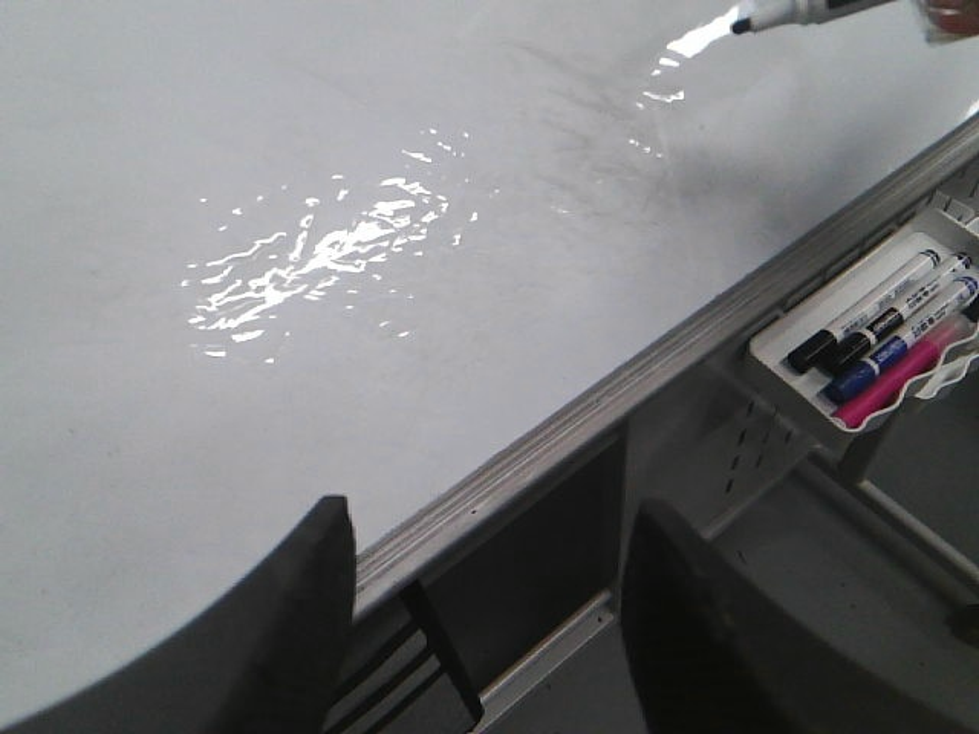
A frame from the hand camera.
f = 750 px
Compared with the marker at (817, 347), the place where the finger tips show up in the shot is lower.
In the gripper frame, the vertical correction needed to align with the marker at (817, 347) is 10.9 centimetres down.
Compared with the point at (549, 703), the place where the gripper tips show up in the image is higher.
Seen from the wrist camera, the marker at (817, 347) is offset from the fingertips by 21.9 centimetres right.
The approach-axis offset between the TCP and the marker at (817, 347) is 36.3 centimetres.
